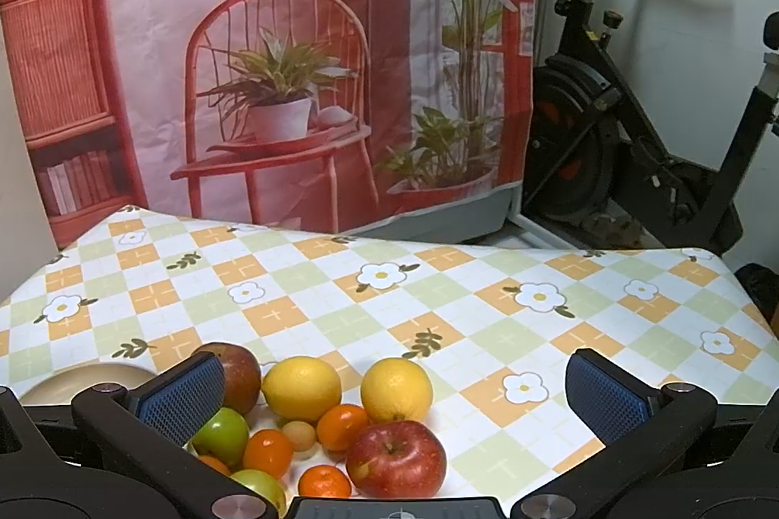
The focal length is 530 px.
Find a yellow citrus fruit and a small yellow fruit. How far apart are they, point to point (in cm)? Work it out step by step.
Yellow citrus fruit: pixel (303, 385), depth ≈ 39.4 cm
Small yellow fruit: pixel (397, 389), depth ≈ 38.3 cm
Difference across the image ≈ 7.3 cm
Depth difference = 39.4 - 38.3 = 1.1 cm
Total distance = sqrt(difference across the image^2 + depth difference^2) = sqrt(7.3^2 + 1.1^2) = 7.4 cm
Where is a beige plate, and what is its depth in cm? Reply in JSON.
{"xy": [57, 389], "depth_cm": 40.2}
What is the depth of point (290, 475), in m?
0.37
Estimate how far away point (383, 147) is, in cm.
125.8
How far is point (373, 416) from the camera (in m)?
0.39
